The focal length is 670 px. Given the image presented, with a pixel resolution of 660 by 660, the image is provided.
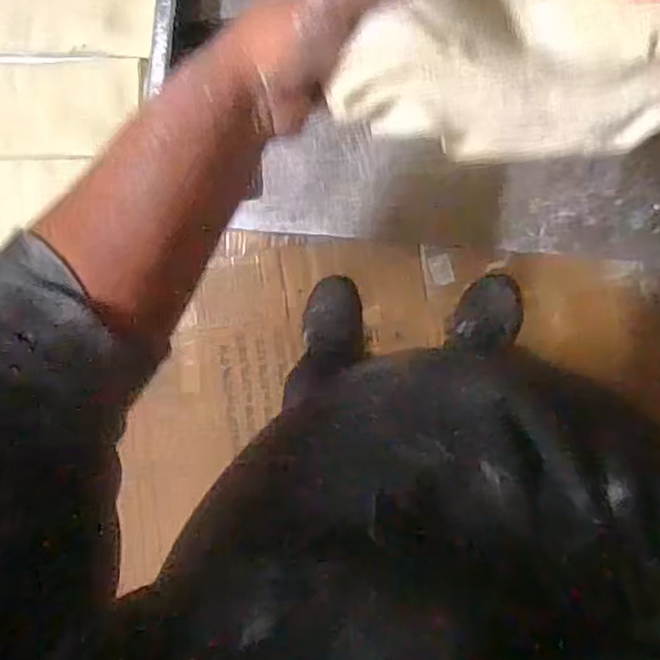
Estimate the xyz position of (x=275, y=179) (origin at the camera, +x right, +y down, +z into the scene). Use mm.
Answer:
(-48, -134, 582)

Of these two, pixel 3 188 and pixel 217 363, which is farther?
pixel 217 363

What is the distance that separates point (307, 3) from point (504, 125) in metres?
0.128

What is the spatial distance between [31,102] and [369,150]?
1.035 ft

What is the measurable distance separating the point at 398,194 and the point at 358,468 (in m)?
0.262

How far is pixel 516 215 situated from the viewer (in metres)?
0.577

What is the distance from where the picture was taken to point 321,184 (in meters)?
0.584

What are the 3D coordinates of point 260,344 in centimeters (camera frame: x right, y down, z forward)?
(-15.0, 2.6, 143.5)

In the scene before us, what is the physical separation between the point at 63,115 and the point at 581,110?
45.0 cm

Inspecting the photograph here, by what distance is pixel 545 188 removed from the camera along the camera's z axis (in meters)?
0.570

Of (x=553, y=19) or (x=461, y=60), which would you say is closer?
(x=461, y=60)

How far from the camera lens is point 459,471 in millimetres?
422

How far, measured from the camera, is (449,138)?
37.6 centimetres

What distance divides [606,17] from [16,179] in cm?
49.7

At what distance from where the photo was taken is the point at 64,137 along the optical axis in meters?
0.583

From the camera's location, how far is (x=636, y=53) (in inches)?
13.34

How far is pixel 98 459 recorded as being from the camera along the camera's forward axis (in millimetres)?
322

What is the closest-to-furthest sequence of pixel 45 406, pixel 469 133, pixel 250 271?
pixel 45 406 → pixel 469 133 → pixel 250 271

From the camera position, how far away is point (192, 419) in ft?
4.540

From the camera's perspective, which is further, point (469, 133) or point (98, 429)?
point (469, 133)

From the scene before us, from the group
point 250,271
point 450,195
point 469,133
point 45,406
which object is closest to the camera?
point 45,406

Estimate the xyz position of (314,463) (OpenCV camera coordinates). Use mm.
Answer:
(-10, 75, 411)

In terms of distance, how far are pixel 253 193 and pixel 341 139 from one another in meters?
0.092
